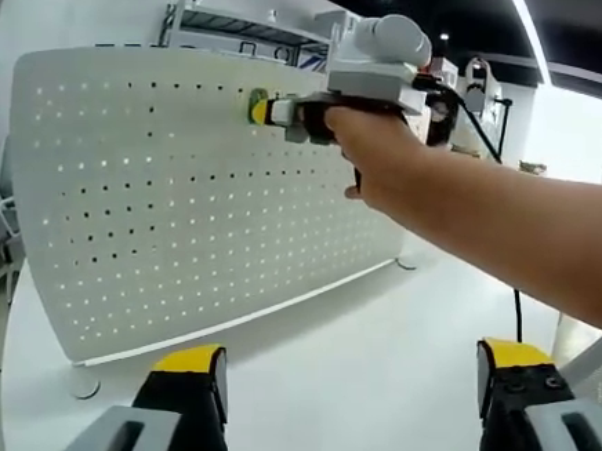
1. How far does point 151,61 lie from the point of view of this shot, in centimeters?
23.4
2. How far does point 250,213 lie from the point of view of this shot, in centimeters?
38.4
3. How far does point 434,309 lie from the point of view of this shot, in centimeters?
49.8
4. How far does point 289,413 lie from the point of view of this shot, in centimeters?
29.2
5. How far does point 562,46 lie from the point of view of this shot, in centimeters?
224.8
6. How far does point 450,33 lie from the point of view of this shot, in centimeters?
361.5
